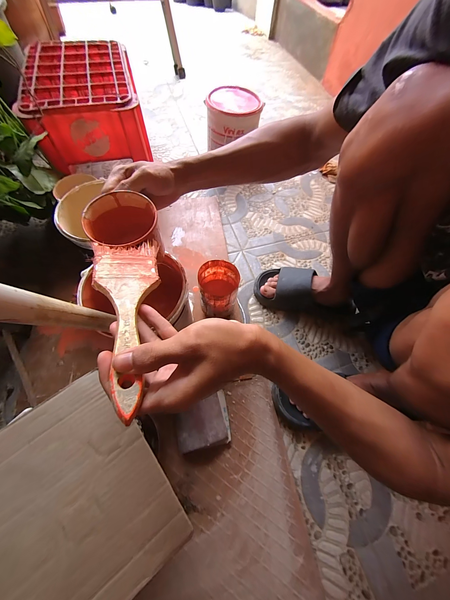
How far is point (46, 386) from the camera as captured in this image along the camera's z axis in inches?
19.24

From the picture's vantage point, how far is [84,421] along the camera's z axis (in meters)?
0.28

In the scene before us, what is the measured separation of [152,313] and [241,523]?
0.44 metres

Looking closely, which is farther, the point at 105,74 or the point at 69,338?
the point at 105,74

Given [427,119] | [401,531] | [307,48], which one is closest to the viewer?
[427,119]

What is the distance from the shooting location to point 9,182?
1.404 feet

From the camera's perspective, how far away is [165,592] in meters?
0.36

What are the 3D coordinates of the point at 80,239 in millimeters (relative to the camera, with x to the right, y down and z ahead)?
(-276, -114, 425)

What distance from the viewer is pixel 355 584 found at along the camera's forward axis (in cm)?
37.7

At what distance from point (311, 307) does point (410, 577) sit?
1.656 ft

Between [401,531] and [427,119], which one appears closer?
[427,119]

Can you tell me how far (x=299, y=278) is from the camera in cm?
53.6

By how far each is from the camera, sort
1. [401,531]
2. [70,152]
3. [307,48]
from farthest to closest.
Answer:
1. [307,48]
2. [70,152]
3. [401,531]

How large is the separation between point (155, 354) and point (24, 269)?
70.3cm

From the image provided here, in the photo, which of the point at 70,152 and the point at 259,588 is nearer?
the point at 259,588

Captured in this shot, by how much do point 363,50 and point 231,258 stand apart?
115.1 cm

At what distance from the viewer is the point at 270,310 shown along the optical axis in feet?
1.93

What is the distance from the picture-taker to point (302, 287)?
1.720 feet

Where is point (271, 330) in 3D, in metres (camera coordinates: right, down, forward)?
(0.119, 0.079, 0.569)

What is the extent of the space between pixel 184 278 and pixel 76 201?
0.31 m

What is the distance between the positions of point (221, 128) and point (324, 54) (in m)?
1.11

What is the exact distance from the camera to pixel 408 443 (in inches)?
8.59

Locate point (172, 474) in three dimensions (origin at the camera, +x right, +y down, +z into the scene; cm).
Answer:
(-10.1, 33.5, 42.9)
